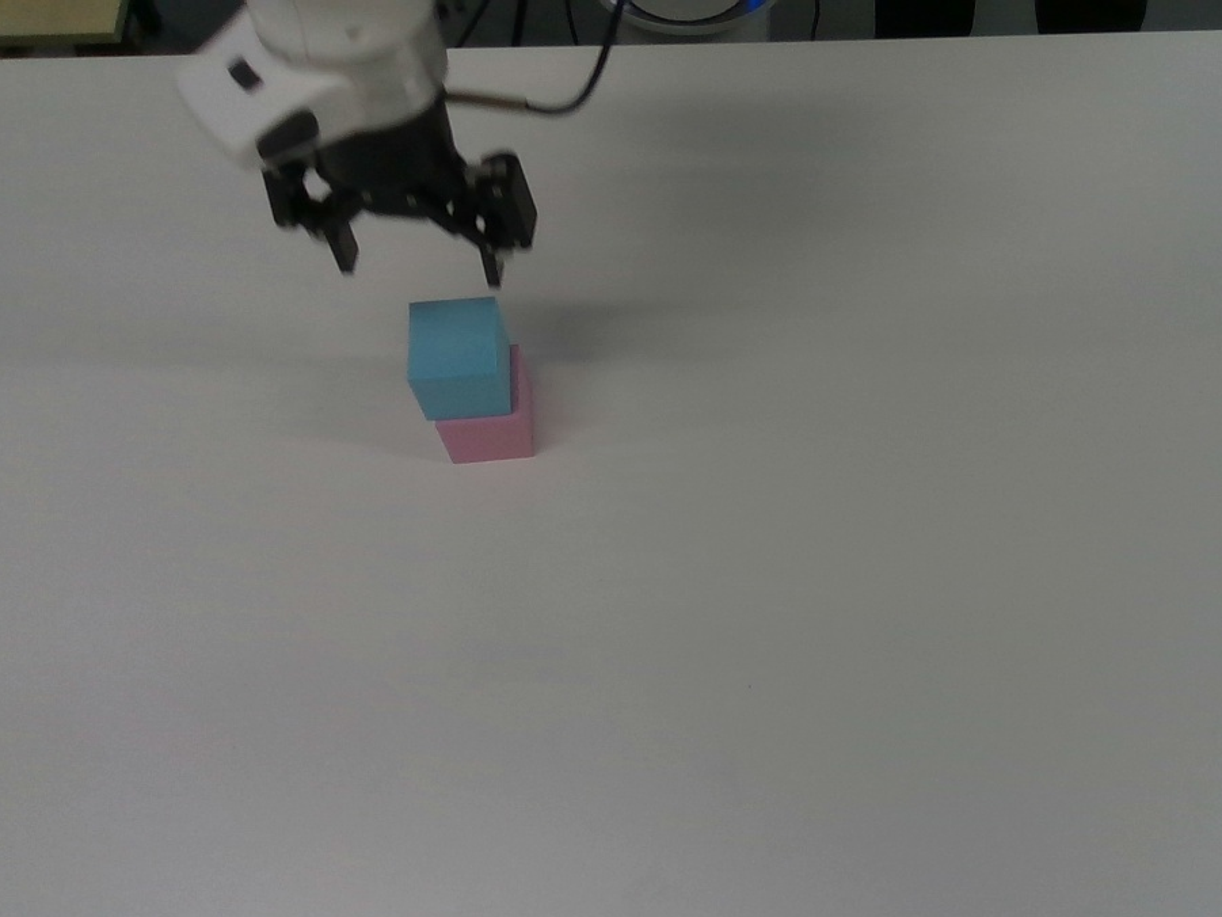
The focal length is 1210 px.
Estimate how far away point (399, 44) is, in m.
0.577
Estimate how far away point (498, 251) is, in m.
0.742
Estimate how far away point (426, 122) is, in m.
0.640
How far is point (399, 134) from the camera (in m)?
0.630
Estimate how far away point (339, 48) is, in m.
0.564
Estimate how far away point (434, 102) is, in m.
0.650
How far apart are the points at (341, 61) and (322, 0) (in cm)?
3.3
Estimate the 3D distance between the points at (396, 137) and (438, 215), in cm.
7.9
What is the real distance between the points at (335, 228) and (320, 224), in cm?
0.9
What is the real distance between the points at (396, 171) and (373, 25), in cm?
10.1
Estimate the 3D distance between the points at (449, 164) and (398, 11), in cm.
12.1
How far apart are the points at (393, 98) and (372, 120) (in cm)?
1.7
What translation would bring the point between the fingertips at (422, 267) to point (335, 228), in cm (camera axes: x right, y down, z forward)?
-3.7, -1.5, -5.0
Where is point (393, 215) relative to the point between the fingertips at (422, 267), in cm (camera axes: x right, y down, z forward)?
0.2, -2.0, -6.3
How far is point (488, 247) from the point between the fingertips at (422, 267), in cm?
6.8
